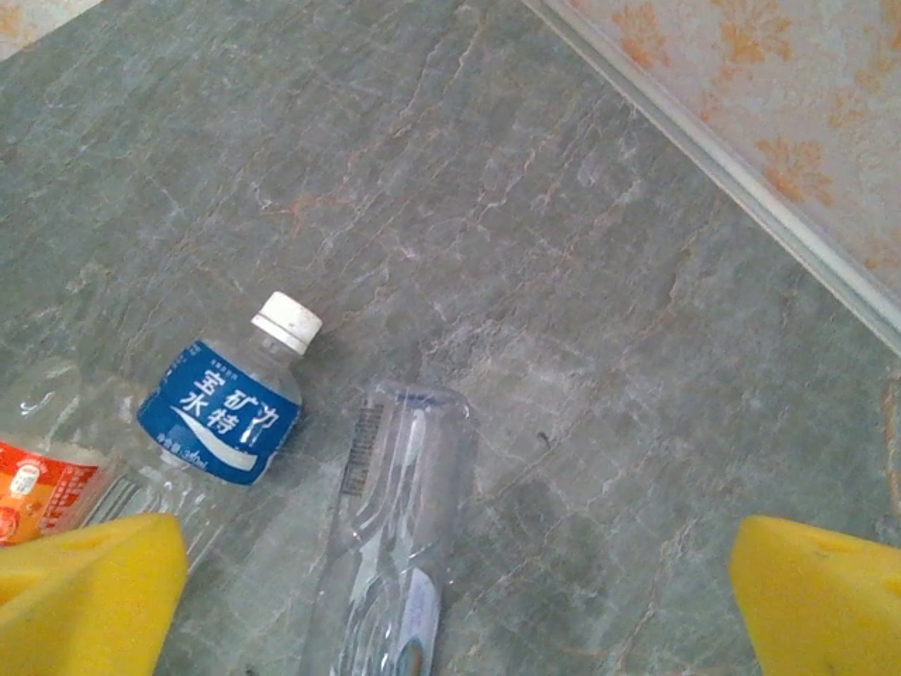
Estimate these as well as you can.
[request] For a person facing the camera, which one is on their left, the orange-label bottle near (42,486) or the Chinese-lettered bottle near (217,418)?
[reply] the Chinese-lettered bottle
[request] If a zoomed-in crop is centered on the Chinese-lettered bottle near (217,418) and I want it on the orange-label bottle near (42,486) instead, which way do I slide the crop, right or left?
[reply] left
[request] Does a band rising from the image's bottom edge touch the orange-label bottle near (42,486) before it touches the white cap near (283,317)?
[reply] yes
